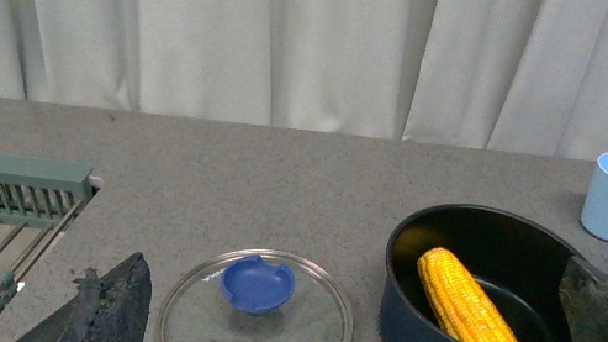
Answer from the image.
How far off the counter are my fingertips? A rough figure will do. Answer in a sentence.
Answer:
I'd estimate 0.27 metres.
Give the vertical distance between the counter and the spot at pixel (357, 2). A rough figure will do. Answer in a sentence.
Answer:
It's 0.20 metres up.
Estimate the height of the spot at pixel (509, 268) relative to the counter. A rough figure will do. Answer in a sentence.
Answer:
Its height is 0.04 metres.
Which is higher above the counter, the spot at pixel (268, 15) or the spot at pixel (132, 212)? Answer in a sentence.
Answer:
The spot at pixel (268, 15) is higher.
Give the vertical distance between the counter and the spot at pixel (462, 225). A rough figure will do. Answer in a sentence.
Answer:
Its height is 0.07 metres.
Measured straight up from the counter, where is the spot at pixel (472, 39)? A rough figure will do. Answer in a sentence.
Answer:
It's 0.16 metres up.
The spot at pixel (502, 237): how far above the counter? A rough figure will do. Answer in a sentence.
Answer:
It's 0.06 metres up.
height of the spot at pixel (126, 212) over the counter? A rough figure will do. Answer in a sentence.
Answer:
Its height is 0.00 metres.
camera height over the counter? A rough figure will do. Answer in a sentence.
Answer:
The camera is at 0.34 metres.
